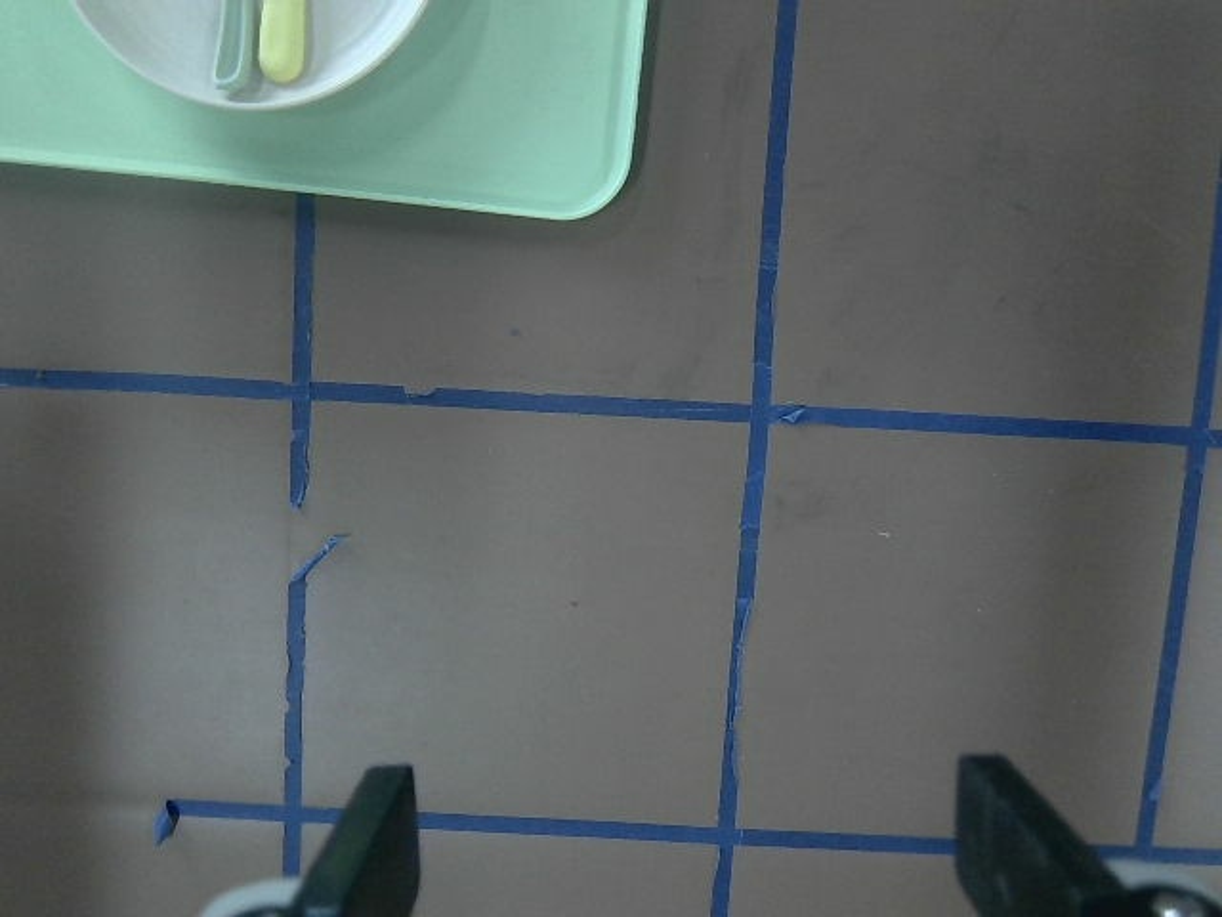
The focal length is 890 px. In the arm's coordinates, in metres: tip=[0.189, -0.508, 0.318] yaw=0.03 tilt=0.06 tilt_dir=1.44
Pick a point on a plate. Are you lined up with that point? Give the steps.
Plate: pixel (365, 41)
Where the gripper would land: (637, 542)
Gap right in the picture ≈ -0.132 m
Gap up in the picture ≈ 0.260 m
Picture right, in the arm's axes = (cos(yaw), sin(yaw)) = (cos(0.03), sin(0.03)) = (1.000, 0.030)
Picture up, in the arm's axes = (-sin(yaw), cos(yaw)) = (-0.030, 1.000)
Move = gap right × picture right + gap up × picture up = -0.132 × (1.000, 0.030) + 0.260 × (-0.030, 1.000) = (-0.140, 0.256) m
Target = tip + move = (0.189, -0.508) + (-0.140, 0.256) = (0.049, -0.252) m
Length of the move = √((-0.140)² + 0.256²) = 0.292 m
Lined up (within 0.02 m)? 0.292 ≥ 0.02, so no
